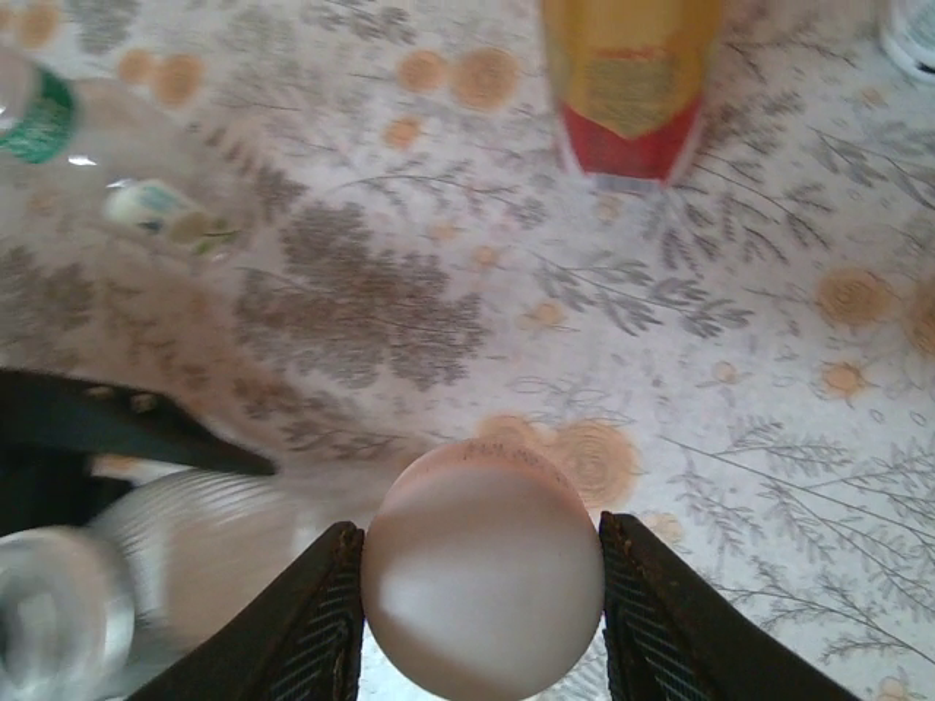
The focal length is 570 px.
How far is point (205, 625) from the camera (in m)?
0.141
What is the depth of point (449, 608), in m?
0.088
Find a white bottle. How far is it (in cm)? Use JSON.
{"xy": [132, 171], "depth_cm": 25.6}
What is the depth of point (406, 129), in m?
0.328
